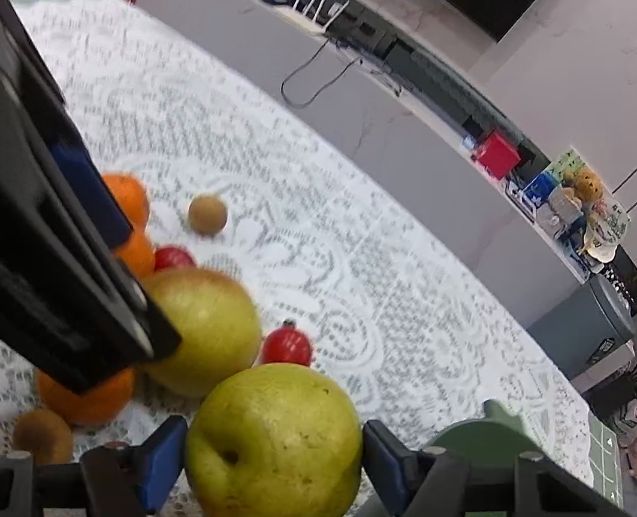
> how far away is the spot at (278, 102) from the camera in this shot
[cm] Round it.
The camera is 160 centimetres from the spot at (278, 102).
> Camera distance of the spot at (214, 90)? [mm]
Close to 479 millimetres.
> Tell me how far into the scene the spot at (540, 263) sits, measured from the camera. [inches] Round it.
58 inches.
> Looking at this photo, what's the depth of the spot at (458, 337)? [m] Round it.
Close to 0.41 metres.
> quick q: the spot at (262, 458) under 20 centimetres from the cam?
Yes
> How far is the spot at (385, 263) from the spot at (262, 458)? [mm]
The distance is about 326 millimetres.
